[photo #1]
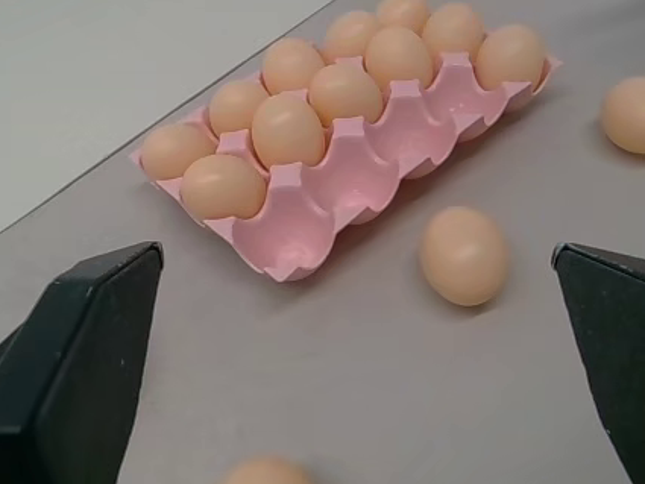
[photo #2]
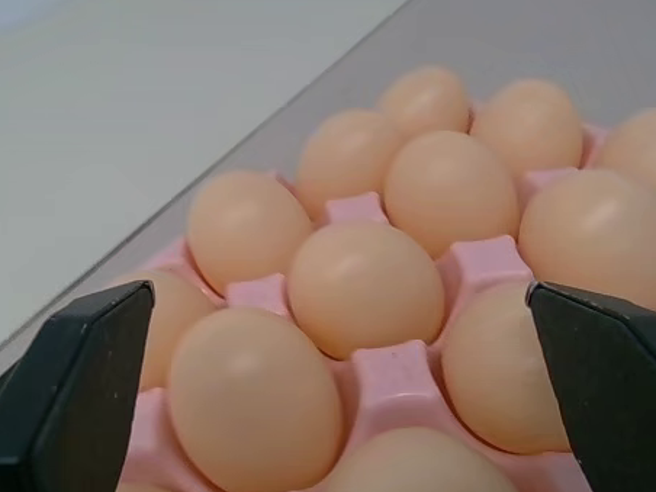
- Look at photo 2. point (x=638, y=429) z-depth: 75 mm
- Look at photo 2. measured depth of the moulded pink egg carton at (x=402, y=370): 127 mm
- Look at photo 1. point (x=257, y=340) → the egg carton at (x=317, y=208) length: 71 mm
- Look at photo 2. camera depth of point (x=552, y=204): 151 mm
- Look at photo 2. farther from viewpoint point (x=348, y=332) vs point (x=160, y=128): Point (x=160, y=128)
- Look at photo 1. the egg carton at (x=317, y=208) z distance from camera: 294 mm
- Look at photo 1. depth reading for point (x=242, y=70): 436 mm
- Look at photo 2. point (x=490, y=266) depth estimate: 150 mm
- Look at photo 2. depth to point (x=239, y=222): 168 mm
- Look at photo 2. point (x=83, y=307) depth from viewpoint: 80 mm
